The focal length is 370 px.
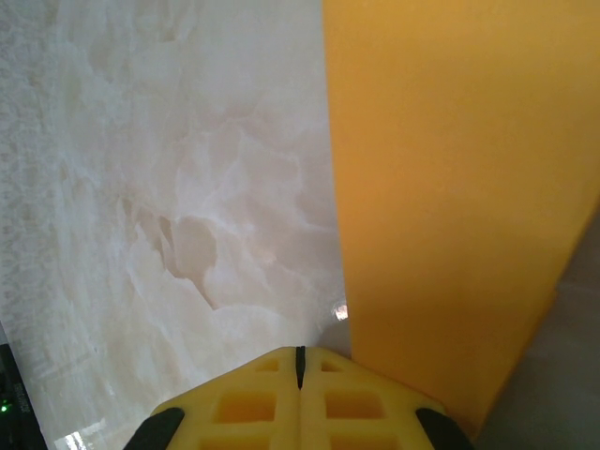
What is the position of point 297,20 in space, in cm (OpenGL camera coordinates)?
(-0.1, 5.1, -9.0)

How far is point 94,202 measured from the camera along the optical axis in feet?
0.644

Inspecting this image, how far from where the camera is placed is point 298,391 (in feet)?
0.228

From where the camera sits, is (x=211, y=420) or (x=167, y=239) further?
(x=167, y=239)

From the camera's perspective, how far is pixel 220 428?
59 mm

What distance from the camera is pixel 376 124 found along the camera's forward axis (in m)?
0.075

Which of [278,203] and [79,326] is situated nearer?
[278,203]

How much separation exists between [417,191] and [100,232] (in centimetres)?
17.8

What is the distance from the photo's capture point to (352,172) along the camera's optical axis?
81 mm

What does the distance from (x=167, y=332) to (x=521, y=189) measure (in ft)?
0.454

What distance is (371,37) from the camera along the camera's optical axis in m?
0.074

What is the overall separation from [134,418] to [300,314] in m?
0.140

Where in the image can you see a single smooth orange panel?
(450, 187)

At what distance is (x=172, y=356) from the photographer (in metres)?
0.150

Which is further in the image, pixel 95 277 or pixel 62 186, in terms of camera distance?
pixel 62 186

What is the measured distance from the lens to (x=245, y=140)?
0.351 feet

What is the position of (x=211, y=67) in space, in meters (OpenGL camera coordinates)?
(-0.028, 0.051, -0.115)
